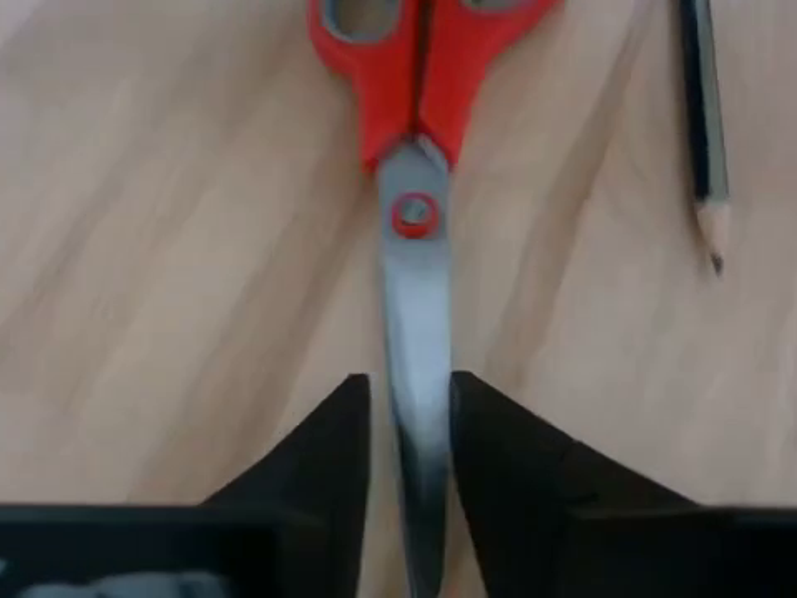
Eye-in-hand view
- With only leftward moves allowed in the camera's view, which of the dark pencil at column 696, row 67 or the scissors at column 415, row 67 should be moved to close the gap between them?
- The dark pencil
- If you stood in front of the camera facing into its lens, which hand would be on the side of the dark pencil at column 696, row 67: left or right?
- Left
